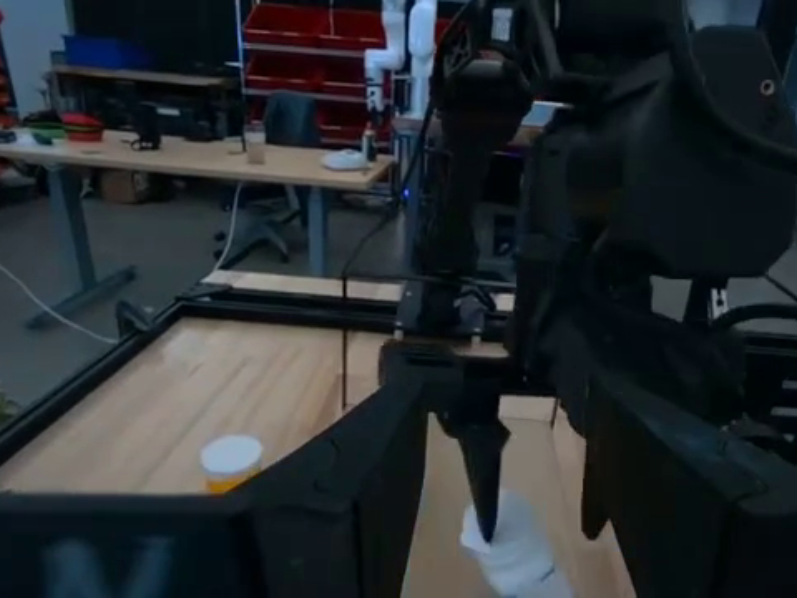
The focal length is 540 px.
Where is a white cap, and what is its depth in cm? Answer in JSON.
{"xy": [233, 450], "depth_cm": 41.6}
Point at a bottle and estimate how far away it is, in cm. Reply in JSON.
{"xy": [517, 562], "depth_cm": 28.2}
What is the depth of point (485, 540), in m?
0.279
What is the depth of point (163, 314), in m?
0.733
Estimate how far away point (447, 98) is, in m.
0.475
